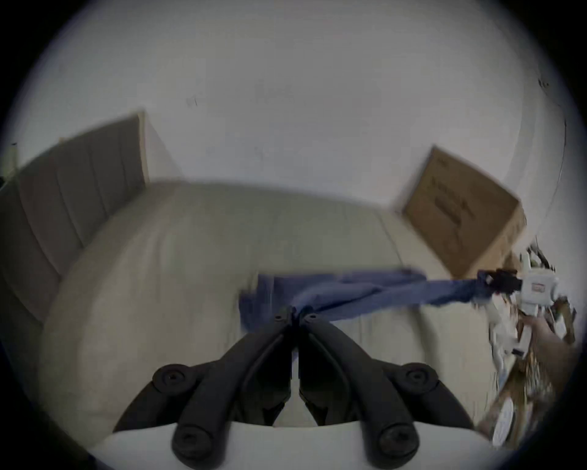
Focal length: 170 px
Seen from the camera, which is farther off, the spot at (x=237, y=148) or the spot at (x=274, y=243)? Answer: the spot at (x=237, y=148)
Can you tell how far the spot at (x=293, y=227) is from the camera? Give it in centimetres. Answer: 49.9 centimeters
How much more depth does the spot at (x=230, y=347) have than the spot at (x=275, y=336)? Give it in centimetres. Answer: 15.4 centimeters
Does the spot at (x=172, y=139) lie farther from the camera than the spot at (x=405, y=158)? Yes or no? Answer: no
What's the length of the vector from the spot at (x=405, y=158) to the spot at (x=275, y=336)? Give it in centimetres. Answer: 104.1 centimeters
